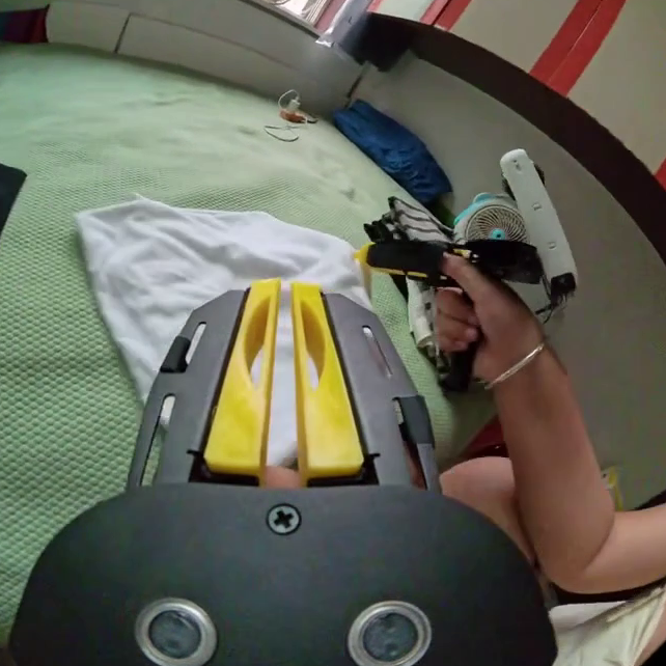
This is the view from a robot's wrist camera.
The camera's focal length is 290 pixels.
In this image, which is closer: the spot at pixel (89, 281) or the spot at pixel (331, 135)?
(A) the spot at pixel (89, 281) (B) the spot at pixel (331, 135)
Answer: A
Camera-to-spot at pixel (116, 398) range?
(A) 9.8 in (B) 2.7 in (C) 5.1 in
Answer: A
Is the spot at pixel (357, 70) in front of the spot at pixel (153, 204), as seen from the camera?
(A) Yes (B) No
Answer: B
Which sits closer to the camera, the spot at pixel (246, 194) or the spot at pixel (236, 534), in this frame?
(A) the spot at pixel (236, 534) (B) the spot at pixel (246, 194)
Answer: A
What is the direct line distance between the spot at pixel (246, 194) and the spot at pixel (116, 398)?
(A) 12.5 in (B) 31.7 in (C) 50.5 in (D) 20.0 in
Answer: D
